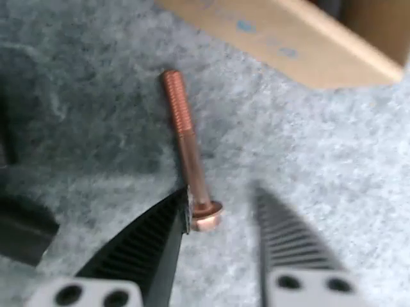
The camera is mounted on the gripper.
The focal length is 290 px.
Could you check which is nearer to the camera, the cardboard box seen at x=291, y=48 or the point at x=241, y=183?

The cardboard box seen at x=291, y=48

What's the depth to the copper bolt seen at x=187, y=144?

13.2 cm

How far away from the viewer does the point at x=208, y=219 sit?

13.4 cm

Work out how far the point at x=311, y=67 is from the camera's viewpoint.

13.1 cm

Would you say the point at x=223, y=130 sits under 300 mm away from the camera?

Yes

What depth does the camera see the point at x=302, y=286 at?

7.4 cm

